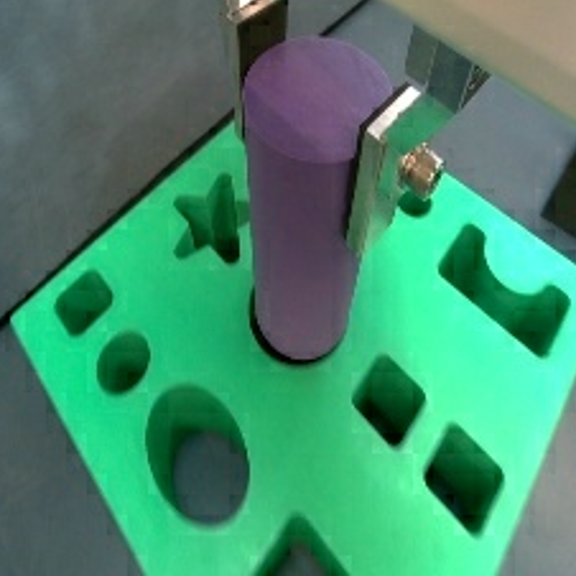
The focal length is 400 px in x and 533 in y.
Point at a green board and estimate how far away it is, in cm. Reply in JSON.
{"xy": [419, 444], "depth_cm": 17.7}
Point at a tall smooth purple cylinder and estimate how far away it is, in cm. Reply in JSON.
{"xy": [307, 100], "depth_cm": 12.4}
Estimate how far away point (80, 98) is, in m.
0.291
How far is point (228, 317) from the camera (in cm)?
21.0
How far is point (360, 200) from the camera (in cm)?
12.0
